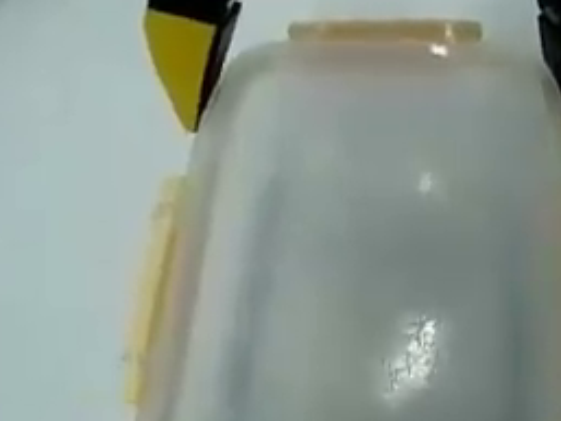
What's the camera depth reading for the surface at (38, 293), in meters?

Approx. 0.220 metres

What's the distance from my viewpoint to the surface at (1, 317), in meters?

Approx. 0.222 metres

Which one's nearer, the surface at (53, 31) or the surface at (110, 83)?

The surface at (110, 83)

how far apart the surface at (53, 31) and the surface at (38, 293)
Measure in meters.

Approx. 0.239 metres

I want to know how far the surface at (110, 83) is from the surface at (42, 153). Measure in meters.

Approx. 0.061 metres

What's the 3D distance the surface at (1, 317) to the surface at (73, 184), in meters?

Approx. 0.086 metres

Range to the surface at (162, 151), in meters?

Approx. 0.238 metres

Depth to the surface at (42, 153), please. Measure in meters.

Approx. 0.268 metres

